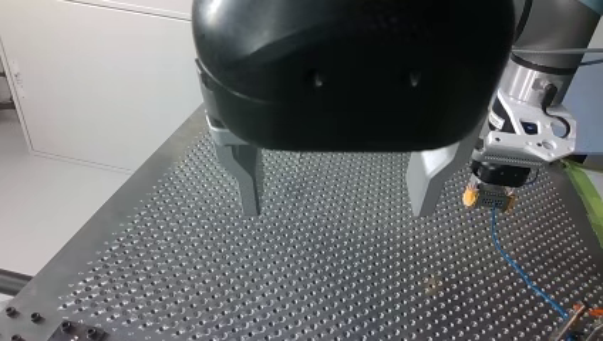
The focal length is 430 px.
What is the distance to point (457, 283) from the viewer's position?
616 millimetres

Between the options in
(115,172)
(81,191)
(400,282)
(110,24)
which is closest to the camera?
(400,282)

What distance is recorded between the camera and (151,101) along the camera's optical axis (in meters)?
1.723

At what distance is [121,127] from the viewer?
1816 mm

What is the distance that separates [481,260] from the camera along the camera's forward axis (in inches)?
25.96

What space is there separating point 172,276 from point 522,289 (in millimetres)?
487

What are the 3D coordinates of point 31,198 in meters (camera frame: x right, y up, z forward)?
(-1.125, -0.058, 1.778)

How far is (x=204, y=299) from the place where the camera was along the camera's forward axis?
0.541 m

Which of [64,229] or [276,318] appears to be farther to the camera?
[64,229]

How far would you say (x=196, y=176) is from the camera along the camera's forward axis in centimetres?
75.1

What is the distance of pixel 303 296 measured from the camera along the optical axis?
22.20 inches

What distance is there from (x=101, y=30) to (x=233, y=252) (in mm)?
1334

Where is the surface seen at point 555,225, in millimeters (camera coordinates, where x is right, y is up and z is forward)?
(435, -72, 758)

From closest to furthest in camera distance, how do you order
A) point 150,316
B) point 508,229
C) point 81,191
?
1. point 150,316
2. point 508,229
3. point 81,191

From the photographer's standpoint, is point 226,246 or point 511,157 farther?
point 226,246

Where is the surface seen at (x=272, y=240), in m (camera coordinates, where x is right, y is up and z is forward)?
(-0.051, -0.085, 0.642)

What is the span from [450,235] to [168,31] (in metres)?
1.271

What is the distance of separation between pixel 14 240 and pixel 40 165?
0.485m

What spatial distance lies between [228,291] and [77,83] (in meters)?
1.526

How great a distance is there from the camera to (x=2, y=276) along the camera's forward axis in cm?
136.5

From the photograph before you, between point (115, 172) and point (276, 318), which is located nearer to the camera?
point (276, 318)

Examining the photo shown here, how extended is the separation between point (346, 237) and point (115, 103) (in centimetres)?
142.7

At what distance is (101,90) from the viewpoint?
173.0cm
